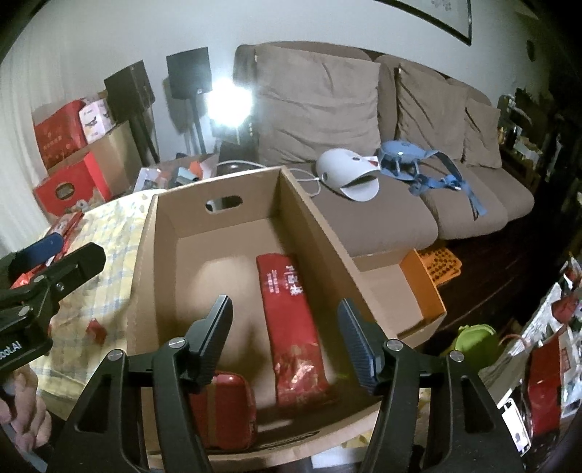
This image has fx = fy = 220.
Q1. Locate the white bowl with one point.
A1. No white bowl in view.

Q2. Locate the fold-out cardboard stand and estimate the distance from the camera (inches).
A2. Not visible.

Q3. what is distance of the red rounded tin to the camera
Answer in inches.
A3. 5.8 inches.

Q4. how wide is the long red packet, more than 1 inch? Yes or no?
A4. Yes.

